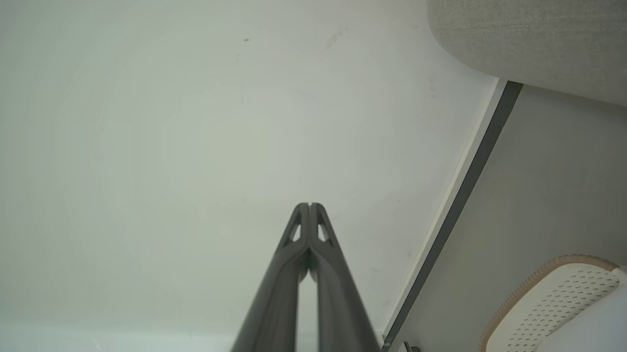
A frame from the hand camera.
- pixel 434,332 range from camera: 77.0 cm
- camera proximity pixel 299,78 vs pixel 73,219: pixel 299,78
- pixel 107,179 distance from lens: 57.0 cm
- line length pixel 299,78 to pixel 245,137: 17.0 cm
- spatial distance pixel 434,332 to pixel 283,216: 63.4 cm
